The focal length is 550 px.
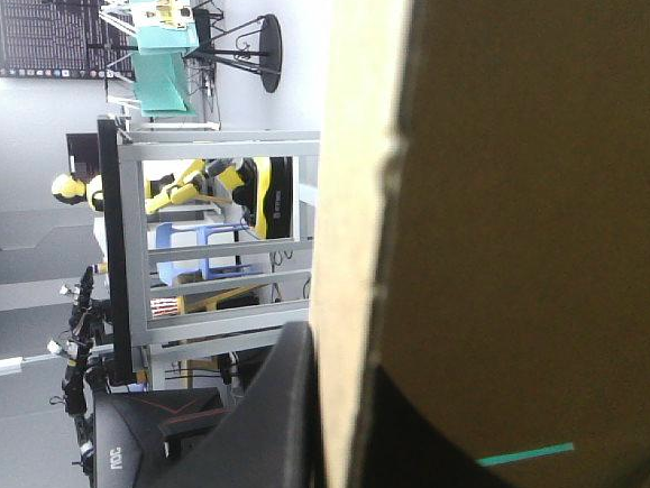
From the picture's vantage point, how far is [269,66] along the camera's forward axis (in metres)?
3.596

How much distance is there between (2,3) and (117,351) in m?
4.177

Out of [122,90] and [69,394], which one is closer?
[69,394]

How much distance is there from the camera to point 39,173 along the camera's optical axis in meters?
4.976

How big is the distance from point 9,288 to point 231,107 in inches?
103.10

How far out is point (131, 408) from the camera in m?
1.642

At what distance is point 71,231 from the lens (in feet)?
16.986

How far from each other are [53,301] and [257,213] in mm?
2674

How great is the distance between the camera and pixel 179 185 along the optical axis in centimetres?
340.0

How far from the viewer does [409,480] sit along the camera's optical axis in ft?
0.214

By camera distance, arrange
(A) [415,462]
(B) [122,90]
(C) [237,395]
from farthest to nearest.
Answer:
(B) [122,90], (C) [237,395], (A) [415,462]

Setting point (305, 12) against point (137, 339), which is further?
point (305, 12)

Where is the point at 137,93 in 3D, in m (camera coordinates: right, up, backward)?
(-1.198, 0.964, -3.504)

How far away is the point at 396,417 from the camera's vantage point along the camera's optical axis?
81 mm

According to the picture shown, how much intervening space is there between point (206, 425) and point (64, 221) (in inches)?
167.62

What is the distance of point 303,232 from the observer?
296.1cm

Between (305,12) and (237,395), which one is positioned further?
(305,12)

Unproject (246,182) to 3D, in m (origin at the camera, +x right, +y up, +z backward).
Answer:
(-0.508, 0.400, -3.561)

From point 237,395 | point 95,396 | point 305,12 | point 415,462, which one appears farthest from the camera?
point 305,12

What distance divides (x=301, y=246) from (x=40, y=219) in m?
3.273

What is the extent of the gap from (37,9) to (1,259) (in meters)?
2.244

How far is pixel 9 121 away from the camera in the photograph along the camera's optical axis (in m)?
4.781

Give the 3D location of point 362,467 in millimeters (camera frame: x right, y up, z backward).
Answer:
(4, -27, -69)
